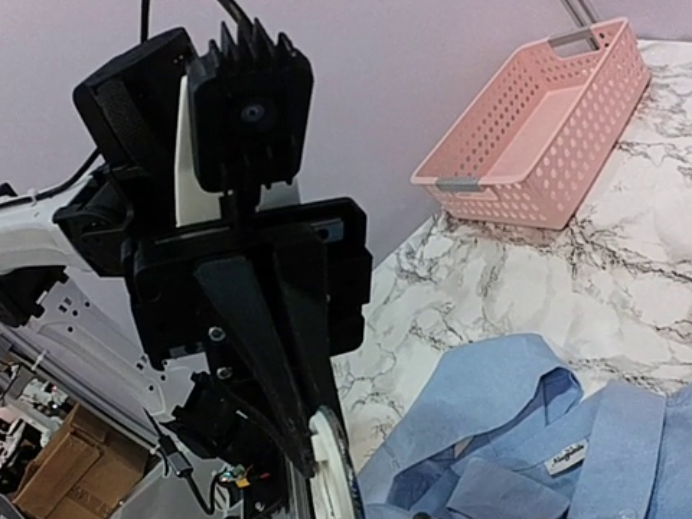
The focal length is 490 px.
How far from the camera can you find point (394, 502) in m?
0.34

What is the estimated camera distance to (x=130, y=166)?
242 millimetres

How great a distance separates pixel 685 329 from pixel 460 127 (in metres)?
0.41

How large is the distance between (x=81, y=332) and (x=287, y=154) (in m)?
0.41

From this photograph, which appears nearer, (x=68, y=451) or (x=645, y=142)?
(x=645, y=142)

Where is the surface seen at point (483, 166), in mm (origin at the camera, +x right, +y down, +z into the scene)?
(188, -127, 648)

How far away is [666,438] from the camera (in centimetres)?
23.0

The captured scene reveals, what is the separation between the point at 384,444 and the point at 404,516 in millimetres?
207

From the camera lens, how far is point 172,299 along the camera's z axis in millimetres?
176

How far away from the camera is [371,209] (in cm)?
71.1

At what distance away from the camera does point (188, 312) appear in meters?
0.18

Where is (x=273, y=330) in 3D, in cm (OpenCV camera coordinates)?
(-2.3, 2.3, 15.4)

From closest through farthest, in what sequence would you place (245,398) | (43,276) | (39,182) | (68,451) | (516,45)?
1. (245,398)
2. (43,276)
3. (39,182)
4. (516,45)
5. (68,451)

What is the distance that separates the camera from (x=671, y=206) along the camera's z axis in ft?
1.23

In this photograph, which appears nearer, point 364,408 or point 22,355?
point 364,408

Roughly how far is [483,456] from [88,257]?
31.4cm

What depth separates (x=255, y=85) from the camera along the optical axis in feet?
0.42

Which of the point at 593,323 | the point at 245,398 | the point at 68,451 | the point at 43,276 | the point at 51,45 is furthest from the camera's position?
the point at 68,451

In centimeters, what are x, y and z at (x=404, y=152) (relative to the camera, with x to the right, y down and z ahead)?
(8.4, -15.4, 69.4)

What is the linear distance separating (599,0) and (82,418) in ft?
3.68

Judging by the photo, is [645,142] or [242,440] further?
[242,440]

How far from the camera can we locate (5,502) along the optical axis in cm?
121.9

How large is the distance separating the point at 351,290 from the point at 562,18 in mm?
692
